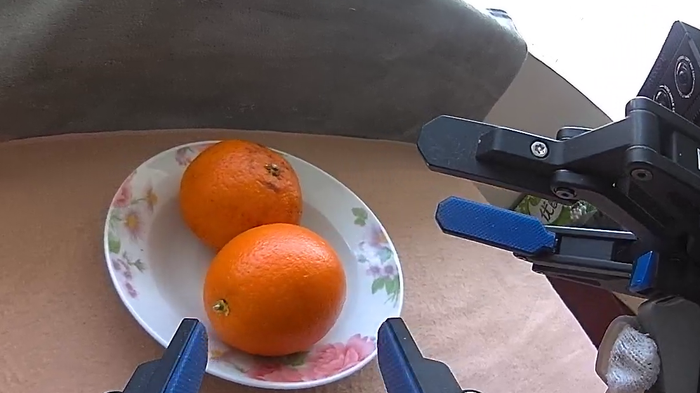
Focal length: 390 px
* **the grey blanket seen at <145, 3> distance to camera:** 19 cm.
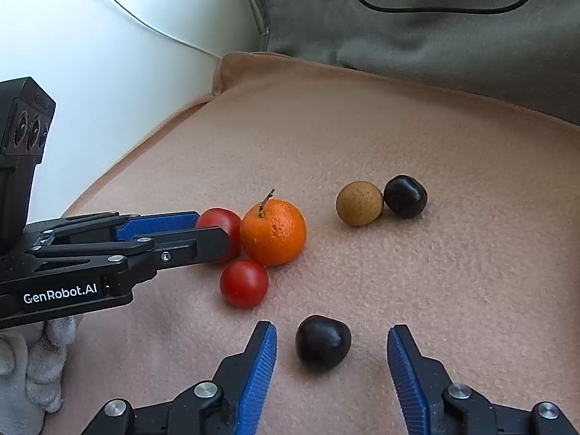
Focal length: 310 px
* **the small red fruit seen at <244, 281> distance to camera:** 15 cm.
